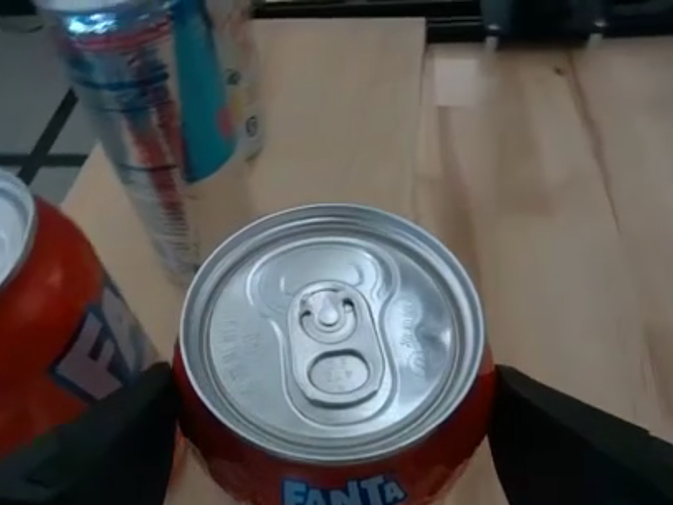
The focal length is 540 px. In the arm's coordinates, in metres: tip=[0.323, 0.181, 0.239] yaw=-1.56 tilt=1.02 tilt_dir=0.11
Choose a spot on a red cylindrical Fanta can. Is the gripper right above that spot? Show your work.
Red cylindrical Fanta can: at (334, 370)
Going straight down, the gripper lands at: (345, 396)
Gap right in the picture ~ 0.000 m
Gap up in the picture ~ -0.006 m, after correcting for the viewing angle (in raw pixels, the point is above the landing spot)
Picture right, in the arm's axes = (cos(yaw), sin(yaw)) = (cos(-1.56), sin(-1.56)) = (0.011, -1.000)
Picture up, in the arm's axes = (-sin(yaw), cos(yaw)) = (1.000, 0.011)
Move = gap right * picture right + gap up * picture up = 0.000 * (0.011, -1.000) + (-0.006) * (1.000, 0.011) = (-0.006, 0.000) m
Goal = tip + move = (0.323, 0.181) + (-0.006, 0.000) = (0.317, 0.181) m
Length of the move = sqrt((-0.006)**2 + 0.000**2) = 0.006 m
Lined up (within 0.02 m)? 0.006 < 0.02, so yes
